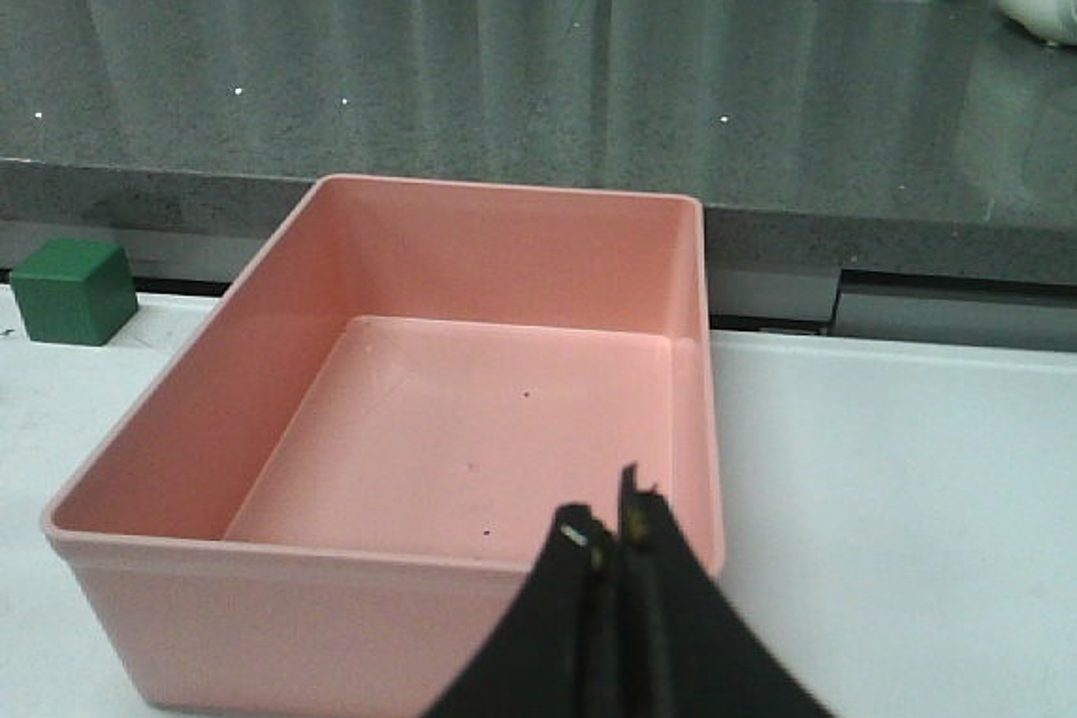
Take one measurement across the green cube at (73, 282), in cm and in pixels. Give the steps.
Real span ≈ 6.8 cm
Edge pixels: (73, 240), (73, 343)
Span in pixels = 343 - 240 = 103 px
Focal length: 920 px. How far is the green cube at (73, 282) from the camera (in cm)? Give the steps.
Depth = focal length · real span / span in pixels = 920 · 6.8 / 103 = 60.7 cm
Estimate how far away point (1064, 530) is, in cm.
48.4
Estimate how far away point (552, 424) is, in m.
0.537
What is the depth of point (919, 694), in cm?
39.7
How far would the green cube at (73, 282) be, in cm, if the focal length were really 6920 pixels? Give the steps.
Depth = focal length · real span / span in pixels = 6920 · 6.8 / 103 = 456.9 cm
